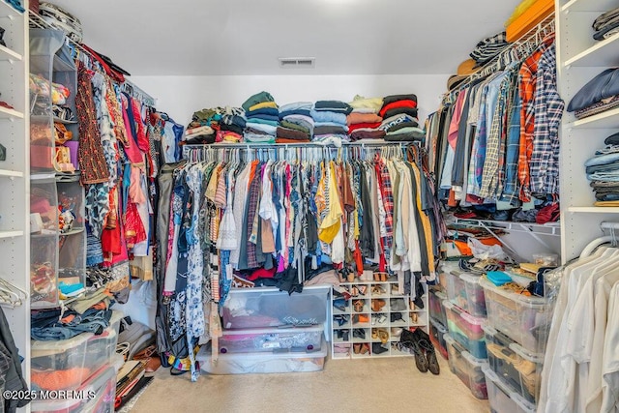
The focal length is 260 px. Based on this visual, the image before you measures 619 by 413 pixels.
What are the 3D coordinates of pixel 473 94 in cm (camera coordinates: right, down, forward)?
(98, -67, 157)

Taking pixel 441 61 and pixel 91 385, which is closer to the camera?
pixel 91 385

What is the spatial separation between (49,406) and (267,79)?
2.50m

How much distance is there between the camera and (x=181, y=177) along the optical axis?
6.20ft

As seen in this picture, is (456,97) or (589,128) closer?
(589,128)

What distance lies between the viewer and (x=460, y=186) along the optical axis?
1.61 m

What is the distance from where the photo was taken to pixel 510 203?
1.34 meters

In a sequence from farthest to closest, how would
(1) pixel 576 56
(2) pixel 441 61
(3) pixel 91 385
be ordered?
1. (2) pixel 441 61
2. (3) pixel 91 385
3. (1) pixel 576 56

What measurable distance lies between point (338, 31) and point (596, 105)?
4.74 ft

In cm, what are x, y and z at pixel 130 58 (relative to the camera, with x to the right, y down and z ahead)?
(-141, -117, 208)

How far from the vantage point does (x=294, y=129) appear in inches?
83.0

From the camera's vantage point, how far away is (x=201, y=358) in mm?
1949

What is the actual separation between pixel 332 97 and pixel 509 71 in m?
1.36

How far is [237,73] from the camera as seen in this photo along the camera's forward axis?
7.74 feet

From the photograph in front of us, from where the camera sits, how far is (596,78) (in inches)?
40.6

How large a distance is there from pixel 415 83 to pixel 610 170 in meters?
1.73

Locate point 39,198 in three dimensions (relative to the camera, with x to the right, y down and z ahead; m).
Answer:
(-1.23, -0.04, 1.20)

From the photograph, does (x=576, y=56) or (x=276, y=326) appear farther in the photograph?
(x=276, y=326)

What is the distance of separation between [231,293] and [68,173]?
125 centimetres

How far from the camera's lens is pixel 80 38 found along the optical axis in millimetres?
1530

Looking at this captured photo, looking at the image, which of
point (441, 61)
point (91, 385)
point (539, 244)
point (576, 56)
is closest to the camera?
point (576, 56)

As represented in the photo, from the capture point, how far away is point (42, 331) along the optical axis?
4.00 ft

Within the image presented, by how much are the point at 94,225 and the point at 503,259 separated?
8.23 ft
